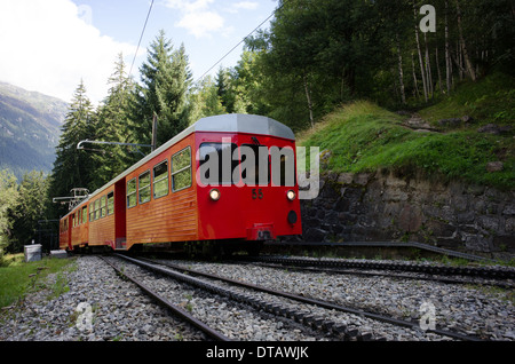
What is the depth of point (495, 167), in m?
6.879
